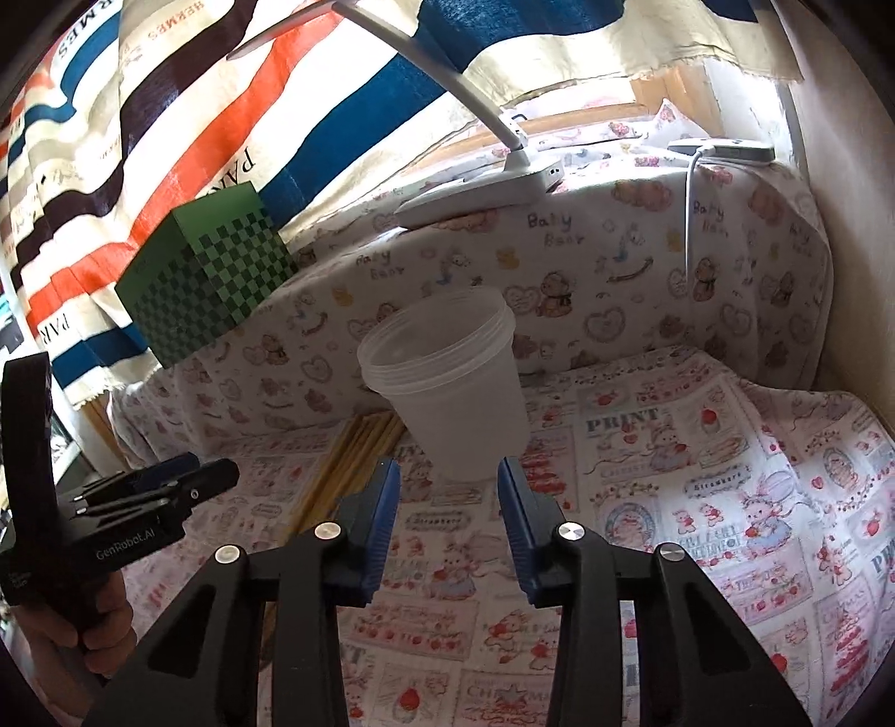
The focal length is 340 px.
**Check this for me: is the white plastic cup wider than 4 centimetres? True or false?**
true

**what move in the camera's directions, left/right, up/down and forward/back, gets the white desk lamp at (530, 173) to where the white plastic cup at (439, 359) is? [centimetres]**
5.7 centimetres left; 12.2 centimetres down; 2.0 centimetres back

